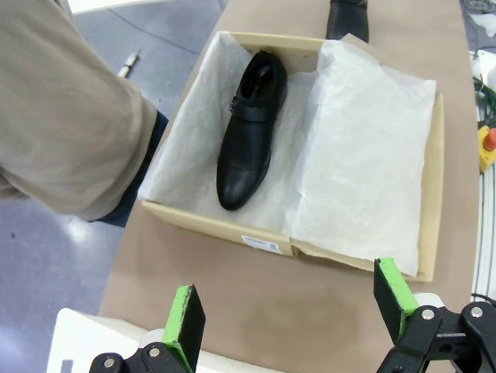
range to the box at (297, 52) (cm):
54
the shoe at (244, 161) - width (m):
0.08
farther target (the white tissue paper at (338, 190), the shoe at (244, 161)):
shoe
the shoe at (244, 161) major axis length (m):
0.27
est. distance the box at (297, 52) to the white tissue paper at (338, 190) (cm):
27
